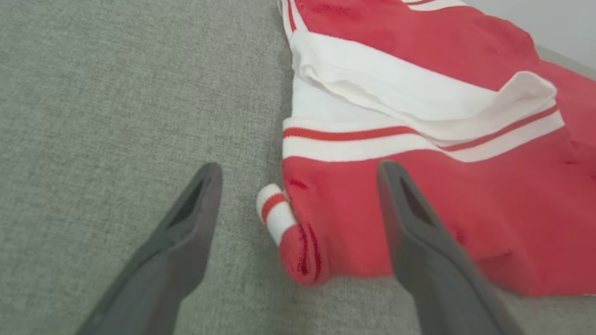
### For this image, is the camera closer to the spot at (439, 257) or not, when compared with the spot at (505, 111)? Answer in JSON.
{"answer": true}

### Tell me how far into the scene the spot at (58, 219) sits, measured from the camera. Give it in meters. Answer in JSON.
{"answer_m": 0.120}

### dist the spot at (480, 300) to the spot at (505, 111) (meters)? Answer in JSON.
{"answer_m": 0.164}

